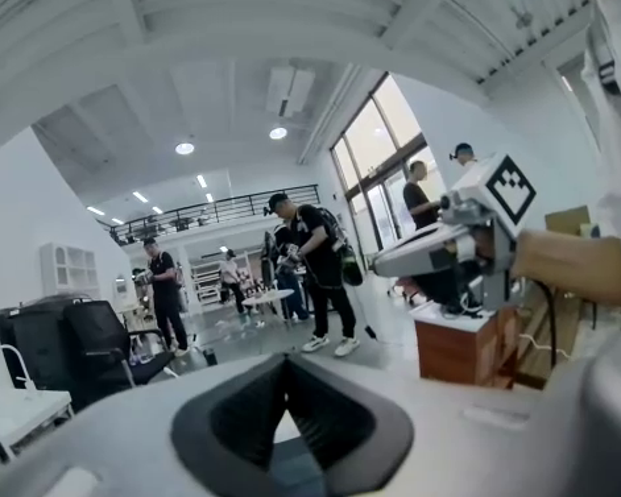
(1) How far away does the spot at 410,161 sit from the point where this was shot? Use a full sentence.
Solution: From the lens, the spot at 410,161 is about 13.2 ft away.
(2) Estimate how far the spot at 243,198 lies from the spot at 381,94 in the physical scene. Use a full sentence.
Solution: The real-world distance between the spot at 381,94 and the spot at 243,198 is approximately 16.6 ft.
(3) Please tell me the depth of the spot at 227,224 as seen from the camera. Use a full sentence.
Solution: The image puts the spot at 227,224 at a depth of 18.5 ft.
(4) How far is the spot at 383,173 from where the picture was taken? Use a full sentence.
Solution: The spot at 383,173 sits 15.7 ft from the camera.
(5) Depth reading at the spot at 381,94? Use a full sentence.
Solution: The camera is separated from the spot at 381,94 by 13.1 ft.
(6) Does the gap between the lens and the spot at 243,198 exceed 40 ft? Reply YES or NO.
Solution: NO
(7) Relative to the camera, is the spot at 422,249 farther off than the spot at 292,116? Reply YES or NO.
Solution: NO
